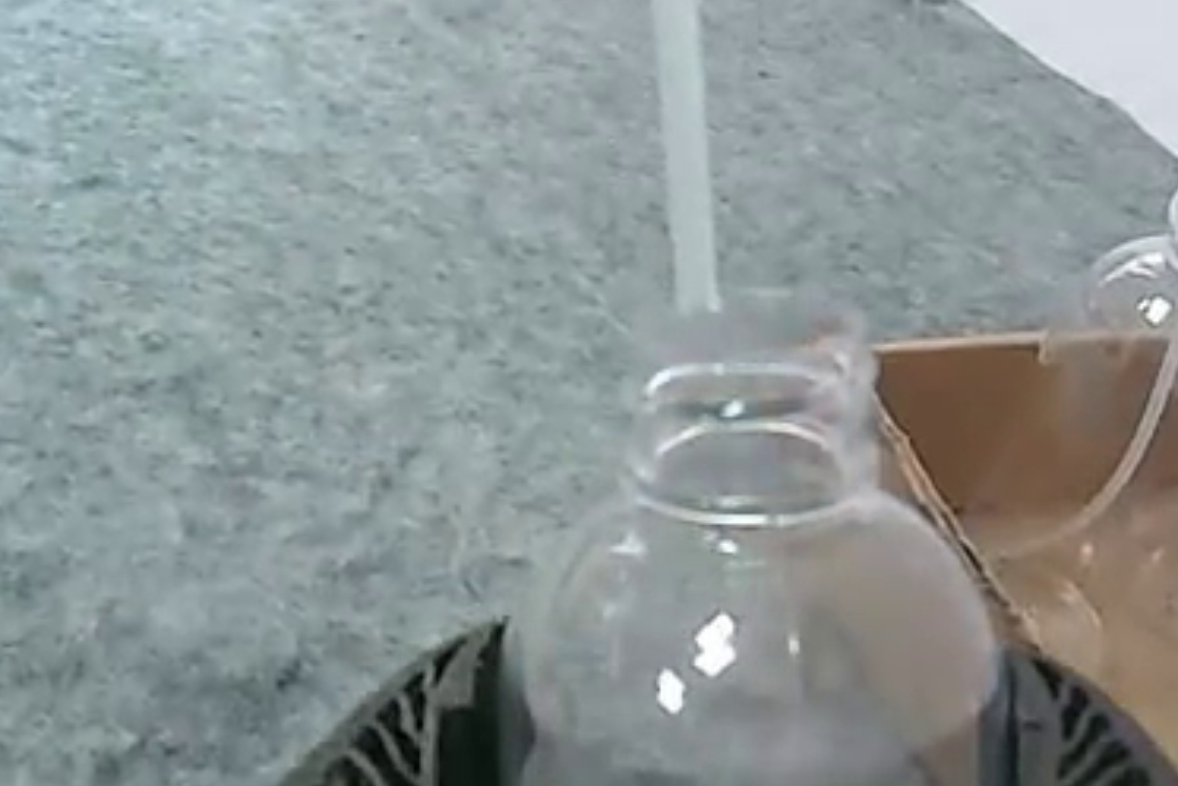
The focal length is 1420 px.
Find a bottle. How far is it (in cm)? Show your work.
Position in the image: (753, 658)
Edges: (510, 721), (990, 721)
Span in pixels = 990 - 510 = 480 px
Physical span: about 4.1 cm
Depth = focal length * physical span / span in pixels = 1420 * 4.1 / 480 = 12.1 cm
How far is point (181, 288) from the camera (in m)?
0.336
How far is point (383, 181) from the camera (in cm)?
39.9
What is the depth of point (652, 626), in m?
0.118
